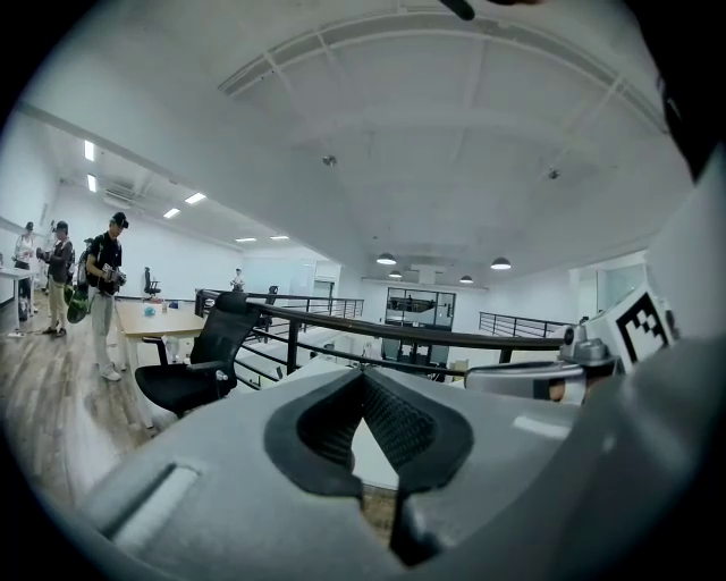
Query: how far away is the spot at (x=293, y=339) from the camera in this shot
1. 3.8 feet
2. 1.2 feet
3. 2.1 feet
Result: 1
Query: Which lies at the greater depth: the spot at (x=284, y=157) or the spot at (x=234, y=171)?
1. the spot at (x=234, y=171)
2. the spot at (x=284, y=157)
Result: 2
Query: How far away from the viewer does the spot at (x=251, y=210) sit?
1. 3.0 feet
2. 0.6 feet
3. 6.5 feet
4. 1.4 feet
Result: 3
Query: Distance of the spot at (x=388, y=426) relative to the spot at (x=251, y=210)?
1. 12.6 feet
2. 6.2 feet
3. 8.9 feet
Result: 3
